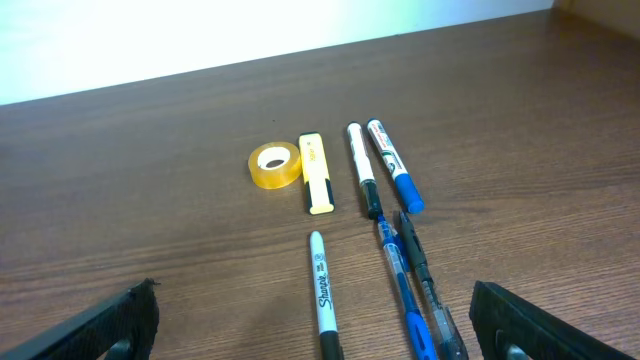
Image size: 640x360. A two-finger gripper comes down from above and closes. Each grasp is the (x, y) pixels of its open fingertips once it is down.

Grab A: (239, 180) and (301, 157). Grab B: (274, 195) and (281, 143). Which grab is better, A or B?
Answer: B

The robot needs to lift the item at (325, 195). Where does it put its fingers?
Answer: [[247, 181], [331, 163]]

